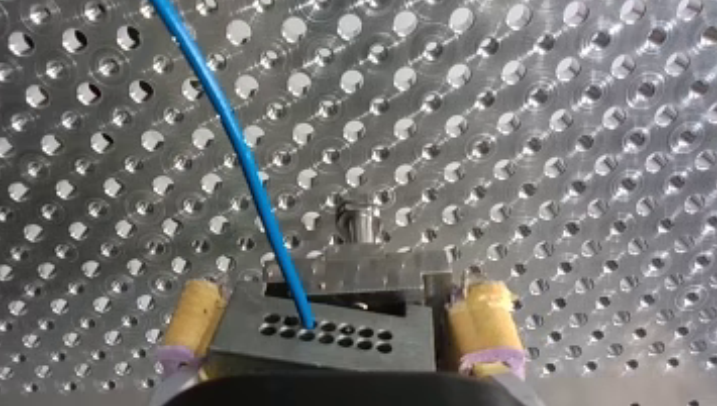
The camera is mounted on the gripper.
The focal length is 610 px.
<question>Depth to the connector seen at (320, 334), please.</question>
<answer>12.8 centimetres</answer>
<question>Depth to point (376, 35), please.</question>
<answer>23.1 centimetres</answer>
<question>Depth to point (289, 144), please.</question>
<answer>25.2 centimetres</answer>
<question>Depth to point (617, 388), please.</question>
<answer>32.1 centimetres</answer>
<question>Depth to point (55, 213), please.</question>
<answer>26.5 centimetres</answer>
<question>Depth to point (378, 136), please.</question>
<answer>25.1 centimetres</answer>
